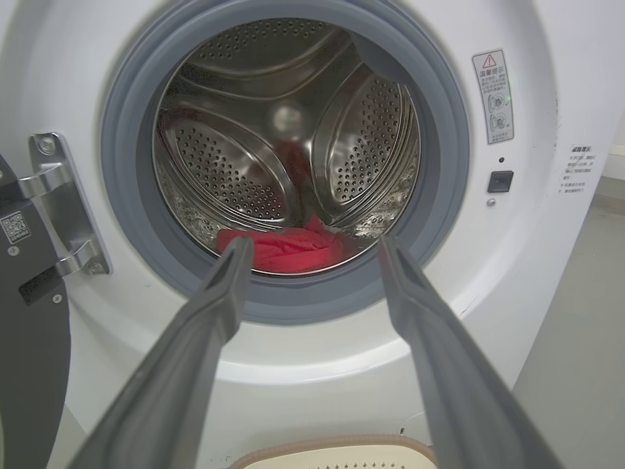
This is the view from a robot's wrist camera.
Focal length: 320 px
farther from camera (the surface at (265, 255) vs the surface at (39, 436)) - The surface at (265, 255).
farther from camera (the surface at (51, 40) vs the surface at (431, 160)) - The surface at (431, 160).
farther from camera (the surface at (37, 401) vs the surface at (303, 171)) - The surface at (303, 171).
the surface at (572, 154) depth - 11 in.
dist the surface at (572, 154) to the surface at (39, 436) - 21 in.
